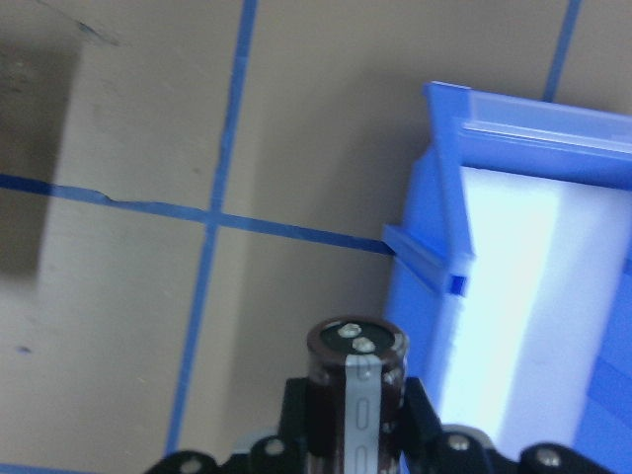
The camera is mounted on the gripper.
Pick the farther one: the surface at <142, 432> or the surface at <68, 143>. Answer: Checking the surface at <142, 432> against the surface at <68, 143>, the farther from the camera turns out to be the surface at <142, 432>.
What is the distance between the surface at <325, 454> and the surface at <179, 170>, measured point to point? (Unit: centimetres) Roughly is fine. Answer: The straight-line distance between the surface at <325, 454> and the surface at <179, 170> is 26cm.
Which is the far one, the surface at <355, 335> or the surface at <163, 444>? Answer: Between the surface at <355, 335> and the surface at <163, 444>, the greater distance from the camera belongs to the surface at <163, 444>.
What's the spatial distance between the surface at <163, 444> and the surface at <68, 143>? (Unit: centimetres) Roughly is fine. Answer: distance from the surface at <163, 444> to the surface at <68, 143> is roughly 25cm
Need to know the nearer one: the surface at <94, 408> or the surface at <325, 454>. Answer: When the surface at <94, 408> and the surface at <325, 454> are compared by distance to the camera, the closer is the surface at <325, 454>.
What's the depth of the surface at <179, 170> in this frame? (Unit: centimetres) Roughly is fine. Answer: The z-distance from the camera to the surface at <179, 170> is 33cm.
